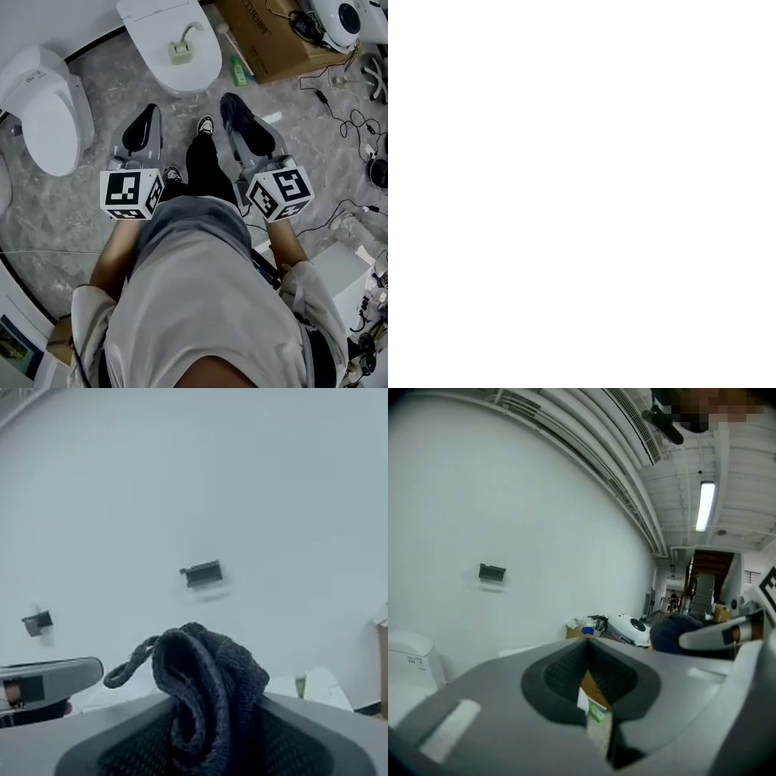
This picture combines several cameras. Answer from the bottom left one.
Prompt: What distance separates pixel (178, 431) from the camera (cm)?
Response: Roughly 101.1 cm from the viewpoint.

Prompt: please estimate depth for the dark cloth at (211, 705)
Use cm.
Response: Around 9.1 cm.

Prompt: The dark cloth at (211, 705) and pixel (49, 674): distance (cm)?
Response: Somewhere around 13.8 cm.

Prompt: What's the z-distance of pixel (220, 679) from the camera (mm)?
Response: Depth: 93 mm.

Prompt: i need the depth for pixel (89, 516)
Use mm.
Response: 1183 mm, roughly.

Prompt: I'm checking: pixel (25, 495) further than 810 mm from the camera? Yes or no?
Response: yes

